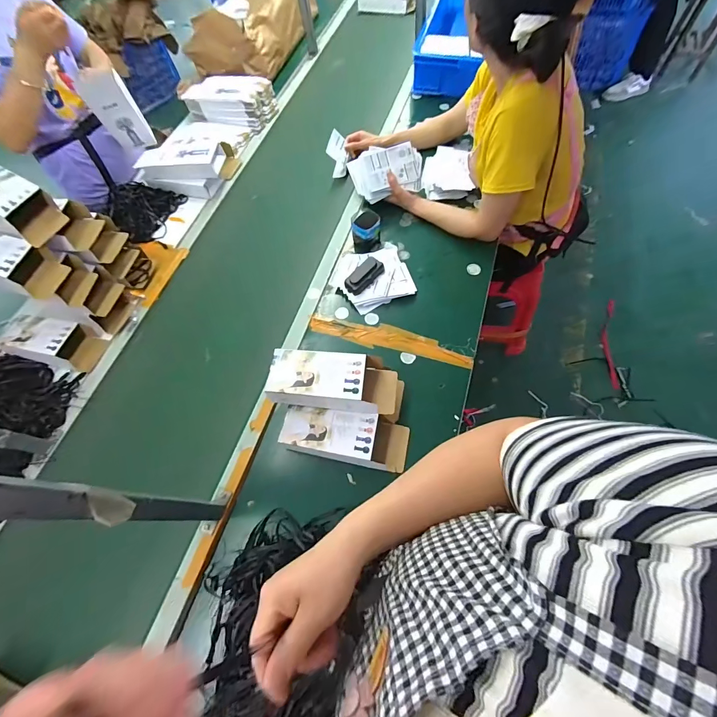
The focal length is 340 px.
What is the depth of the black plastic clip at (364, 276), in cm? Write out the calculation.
Edge pixels: (347, 291), (378, 260)
True size ≈ 11.1 cm
Size in pixels = √((378 − 347)² + (291 − 260)²) = 44 px
Distance from the camera = focal length × true size / size in pixels = 340 × 11.1 / 44 = 85.8 cm
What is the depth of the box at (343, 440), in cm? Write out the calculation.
Edge pixels: (283, 422), (407, 449)
True size ≈ 26.3 cm
Size in pixels = √((407 − 283)² + (449 − 422)²) = 127 px
Distance from the camera = focal length × true size / size in pixels = 340 × 26.3 / 127 = 70.4 cm
